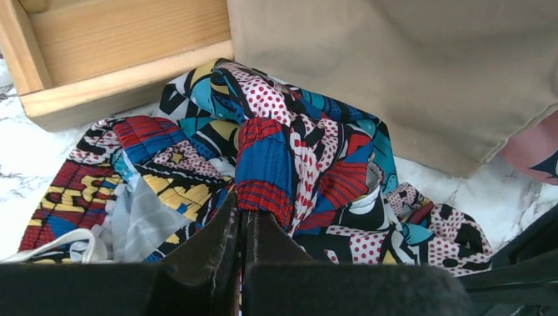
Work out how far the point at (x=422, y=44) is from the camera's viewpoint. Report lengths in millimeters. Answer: 307 mm
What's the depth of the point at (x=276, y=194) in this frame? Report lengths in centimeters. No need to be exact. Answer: 12 cm
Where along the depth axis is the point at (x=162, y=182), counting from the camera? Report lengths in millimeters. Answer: 210 mm
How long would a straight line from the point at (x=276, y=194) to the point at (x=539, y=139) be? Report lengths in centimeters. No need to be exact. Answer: 32 cm
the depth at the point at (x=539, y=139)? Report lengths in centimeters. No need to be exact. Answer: 34 cm
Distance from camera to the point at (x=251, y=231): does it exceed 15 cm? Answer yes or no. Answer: no
